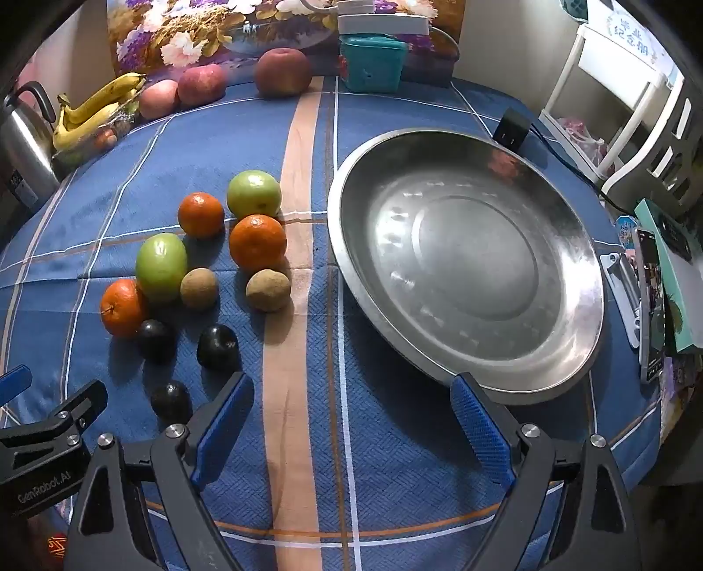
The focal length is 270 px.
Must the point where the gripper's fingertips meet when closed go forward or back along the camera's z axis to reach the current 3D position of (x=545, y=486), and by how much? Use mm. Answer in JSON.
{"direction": "back", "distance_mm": 87}

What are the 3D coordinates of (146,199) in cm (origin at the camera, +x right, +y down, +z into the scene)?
(-19.9, -10.0, 19.3)

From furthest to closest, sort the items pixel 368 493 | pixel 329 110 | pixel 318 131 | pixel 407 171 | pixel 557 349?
pixel 329 110 → pixel 318 131 → pixel 407 171 → pixel 557 349 → pixel 368 493

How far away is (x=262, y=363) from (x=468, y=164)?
0.242 metres

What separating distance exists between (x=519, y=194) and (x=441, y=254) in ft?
0.410

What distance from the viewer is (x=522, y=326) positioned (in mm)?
166

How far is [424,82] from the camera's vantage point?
0.316 metres

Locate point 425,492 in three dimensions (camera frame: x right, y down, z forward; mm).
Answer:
(43, 108, 121)

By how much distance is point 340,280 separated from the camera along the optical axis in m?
0.169

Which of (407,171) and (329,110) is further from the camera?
(329,110)

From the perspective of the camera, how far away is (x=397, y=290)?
17.0cm

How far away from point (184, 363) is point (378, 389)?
0.120 metres

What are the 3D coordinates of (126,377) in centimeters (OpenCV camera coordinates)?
(-15.5, 5.2, 13.4)

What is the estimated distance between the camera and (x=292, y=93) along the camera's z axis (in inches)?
10.29

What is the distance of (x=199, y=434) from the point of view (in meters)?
0.065

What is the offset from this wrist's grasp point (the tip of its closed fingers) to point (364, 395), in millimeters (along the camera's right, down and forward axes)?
(7, 15, 15)

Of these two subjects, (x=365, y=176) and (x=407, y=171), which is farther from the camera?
(x=407, y=171)

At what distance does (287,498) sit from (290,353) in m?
0.085

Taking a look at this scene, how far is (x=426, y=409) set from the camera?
14.2 centimetres

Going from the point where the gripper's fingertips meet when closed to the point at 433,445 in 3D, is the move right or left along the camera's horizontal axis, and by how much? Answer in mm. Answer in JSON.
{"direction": "right", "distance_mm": 47}

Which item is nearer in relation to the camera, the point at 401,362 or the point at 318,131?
the point at 401,362

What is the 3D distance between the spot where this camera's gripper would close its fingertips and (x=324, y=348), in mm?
30

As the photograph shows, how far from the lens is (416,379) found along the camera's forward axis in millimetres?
149

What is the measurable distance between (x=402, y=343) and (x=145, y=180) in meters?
0.296

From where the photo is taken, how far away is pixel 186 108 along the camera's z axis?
0.865 ft

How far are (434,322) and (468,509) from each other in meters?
0.123

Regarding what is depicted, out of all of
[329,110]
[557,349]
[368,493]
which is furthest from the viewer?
[329,110]
